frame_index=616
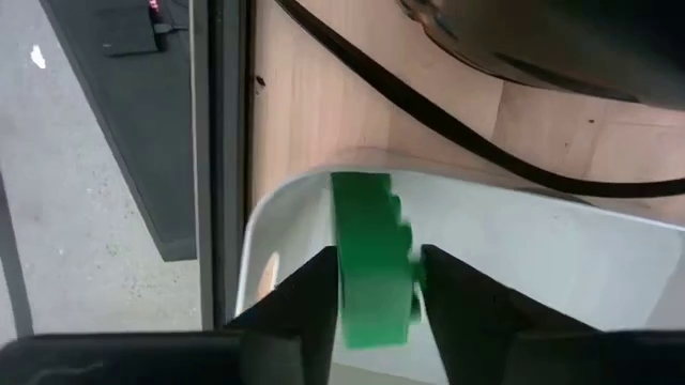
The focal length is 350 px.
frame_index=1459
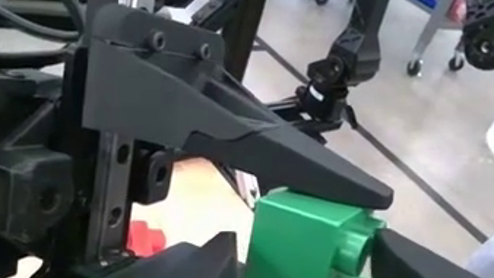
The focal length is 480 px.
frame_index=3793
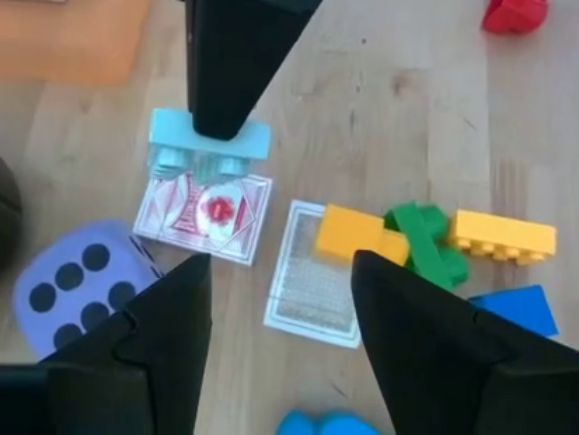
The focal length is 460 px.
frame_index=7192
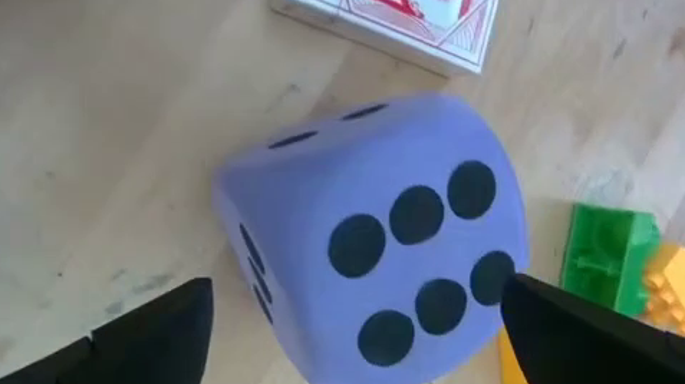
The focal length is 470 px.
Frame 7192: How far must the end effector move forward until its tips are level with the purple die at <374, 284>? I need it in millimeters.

14 mm.

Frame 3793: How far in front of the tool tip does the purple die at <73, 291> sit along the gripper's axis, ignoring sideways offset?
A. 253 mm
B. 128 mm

B

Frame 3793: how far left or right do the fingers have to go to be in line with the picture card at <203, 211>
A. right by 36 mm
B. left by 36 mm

B

